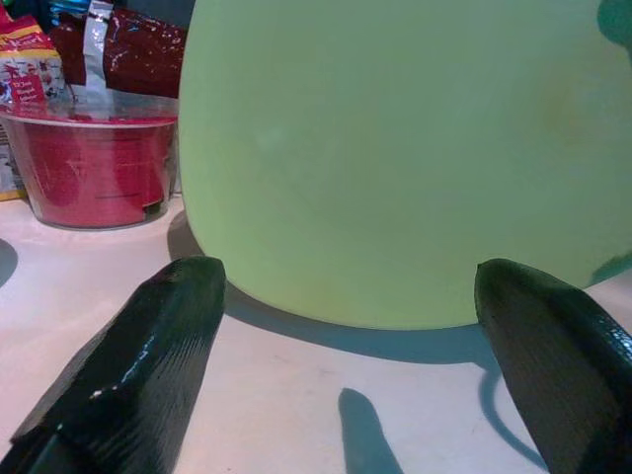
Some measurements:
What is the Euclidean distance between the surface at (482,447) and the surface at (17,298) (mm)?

247 mm.

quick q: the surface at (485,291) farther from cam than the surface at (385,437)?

No.

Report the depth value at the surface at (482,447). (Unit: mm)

156 mm.

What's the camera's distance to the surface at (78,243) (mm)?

297 mm.

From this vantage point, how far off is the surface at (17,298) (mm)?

220 mm.

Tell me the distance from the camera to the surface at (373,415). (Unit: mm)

165 mm.

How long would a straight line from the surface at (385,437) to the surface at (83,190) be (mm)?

281 mm.

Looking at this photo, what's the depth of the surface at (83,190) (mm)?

304 mm.

